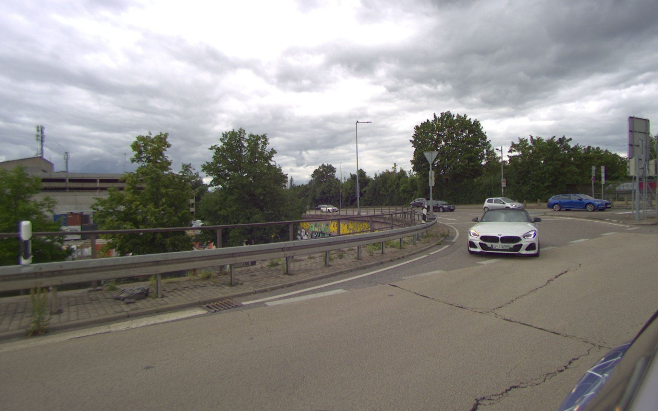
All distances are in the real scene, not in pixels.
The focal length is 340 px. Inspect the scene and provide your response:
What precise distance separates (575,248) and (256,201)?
24253 millimetres

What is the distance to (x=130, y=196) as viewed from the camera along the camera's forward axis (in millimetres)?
26478

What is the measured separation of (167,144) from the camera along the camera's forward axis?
90.5ft

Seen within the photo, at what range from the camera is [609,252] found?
9.56 metres

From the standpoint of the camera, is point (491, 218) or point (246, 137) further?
point (246, 137)

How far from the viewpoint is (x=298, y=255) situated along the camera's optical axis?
9179 mm

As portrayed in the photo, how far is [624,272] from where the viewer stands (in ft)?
22.9

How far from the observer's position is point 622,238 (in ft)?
39.5

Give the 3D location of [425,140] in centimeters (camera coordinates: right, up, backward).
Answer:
(1774, 1025, -5986)

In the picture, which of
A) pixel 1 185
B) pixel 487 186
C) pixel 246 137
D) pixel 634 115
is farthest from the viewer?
pixel 487 186

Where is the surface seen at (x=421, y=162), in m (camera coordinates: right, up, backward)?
(16.89, 6.63, -59.60)

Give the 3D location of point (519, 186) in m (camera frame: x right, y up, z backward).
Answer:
(28.72, 2.10, -50.27)

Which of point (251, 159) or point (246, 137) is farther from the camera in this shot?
point (246, 137)

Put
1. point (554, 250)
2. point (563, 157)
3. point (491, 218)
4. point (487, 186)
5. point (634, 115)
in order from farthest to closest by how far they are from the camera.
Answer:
point (487, 186)
point (563, 157)
point (634, 115)
point (491, 218)
point (554, 250)

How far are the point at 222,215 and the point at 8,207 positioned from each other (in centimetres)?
1389

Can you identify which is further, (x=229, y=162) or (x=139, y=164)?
(x=229, y=162)

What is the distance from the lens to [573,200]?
95.5 ft

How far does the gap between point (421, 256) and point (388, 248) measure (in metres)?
1.38

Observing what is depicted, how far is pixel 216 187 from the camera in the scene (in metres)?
31.0

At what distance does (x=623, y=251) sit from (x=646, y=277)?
3.47 metres

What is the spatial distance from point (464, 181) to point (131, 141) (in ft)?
183

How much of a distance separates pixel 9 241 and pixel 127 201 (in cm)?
712

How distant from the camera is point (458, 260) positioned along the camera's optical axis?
8.83 m
